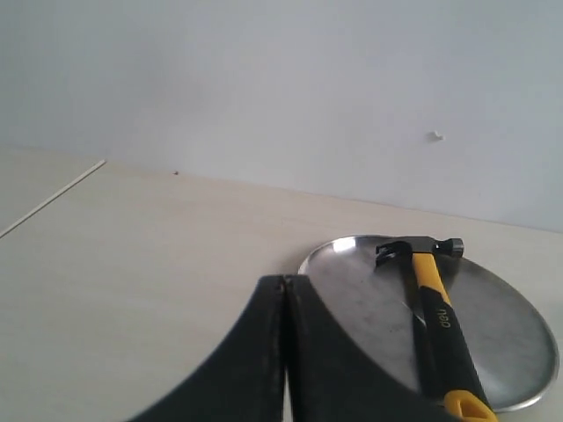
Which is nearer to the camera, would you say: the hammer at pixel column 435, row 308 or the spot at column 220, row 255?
The hammer at pixel column 435, row 308 is nearer.
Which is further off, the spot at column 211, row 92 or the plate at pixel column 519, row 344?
The spot at column 211, row 92 is the more distant one.
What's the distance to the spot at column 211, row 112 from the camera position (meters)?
0.682 meters from the camera.
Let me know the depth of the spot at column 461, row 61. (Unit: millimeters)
Around 604 millimeters.
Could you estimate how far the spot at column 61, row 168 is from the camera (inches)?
I'd estimate 27.6 inches.
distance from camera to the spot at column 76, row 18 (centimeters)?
I'd say 64.1 centimeters.
